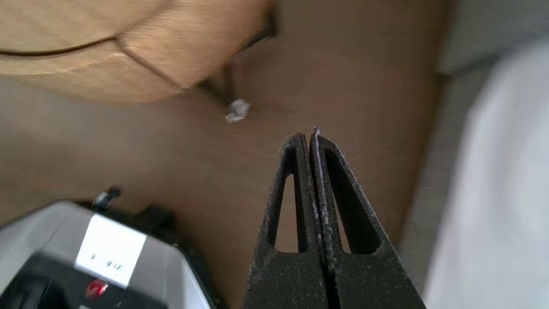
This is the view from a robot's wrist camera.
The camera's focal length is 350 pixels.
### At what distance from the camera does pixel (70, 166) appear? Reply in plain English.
Roughly 90.3 centimeters from the viewpoint.

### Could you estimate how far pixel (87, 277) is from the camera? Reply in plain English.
The depth is 63.5 centimeters.

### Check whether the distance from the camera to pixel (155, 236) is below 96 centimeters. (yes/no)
yes

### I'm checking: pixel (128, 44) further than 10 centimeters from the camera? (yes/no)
yes

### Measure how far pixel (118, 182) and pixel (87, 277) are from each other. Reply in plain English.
37.5 centimeters or so.

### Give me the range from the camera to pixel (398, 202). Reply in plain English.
Looks like 89.1 centimeters.

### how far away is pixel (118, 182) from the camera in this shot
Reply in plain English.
About 96.8 centimeters.

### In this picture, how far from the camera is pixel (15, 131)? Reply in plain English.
90.8 centimeters, roughly.

